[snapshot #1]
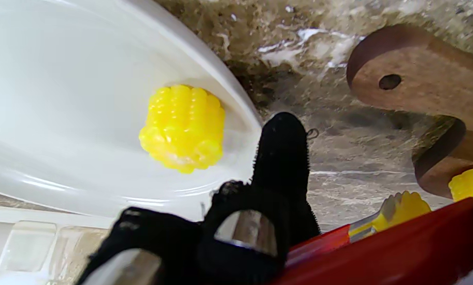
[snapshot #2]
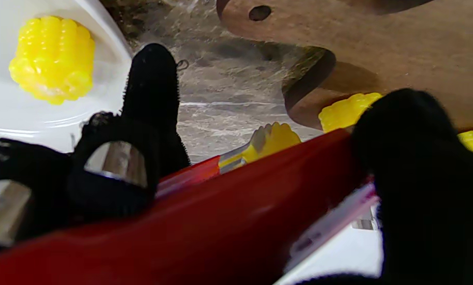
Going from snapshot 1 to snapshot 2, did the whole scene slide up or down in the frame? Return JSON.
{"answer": "up"}

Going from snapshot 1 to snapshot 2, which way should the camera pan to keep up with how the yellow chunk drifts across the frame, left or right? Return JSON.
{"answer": "left"}

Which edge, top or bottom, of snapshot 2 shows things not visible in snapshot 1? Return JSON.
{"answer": "bottom"}

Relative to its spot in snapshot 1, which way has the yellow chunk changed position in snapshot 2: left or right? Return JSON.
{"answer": "left"}

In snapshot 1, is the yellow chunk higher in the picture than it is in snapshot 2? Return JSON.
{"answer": "no"}

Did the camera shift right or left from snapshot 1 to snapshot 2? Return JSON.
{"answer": "right"}

